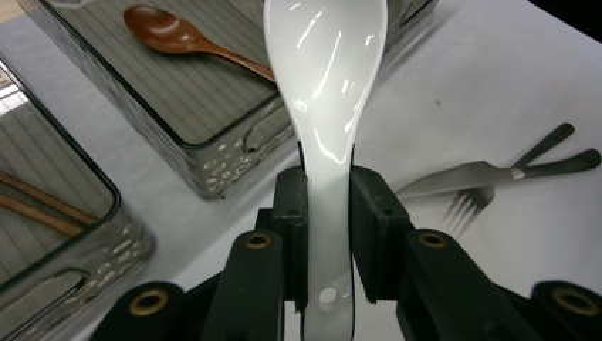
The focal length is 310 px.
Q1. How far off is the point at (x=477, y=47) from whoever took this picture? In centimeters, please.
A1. It's roughly 34 centimeters from the lens.

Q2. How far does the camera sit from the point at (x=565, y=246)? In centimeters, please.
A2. Roughly 25 centimeters.

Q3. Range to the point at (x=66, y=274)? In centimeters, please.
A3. The point at (x=66, y=274) sits about 14 centimeters away.

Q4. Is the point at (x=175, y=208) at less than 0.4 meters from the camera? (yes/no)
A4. yes

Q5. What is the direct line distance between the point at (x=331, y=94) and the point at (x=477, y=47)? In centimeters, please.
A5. My estimate is 33 centimeters.

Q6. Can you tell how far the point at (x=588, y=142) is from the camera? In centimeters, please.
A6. I'd say 31 centimeters.

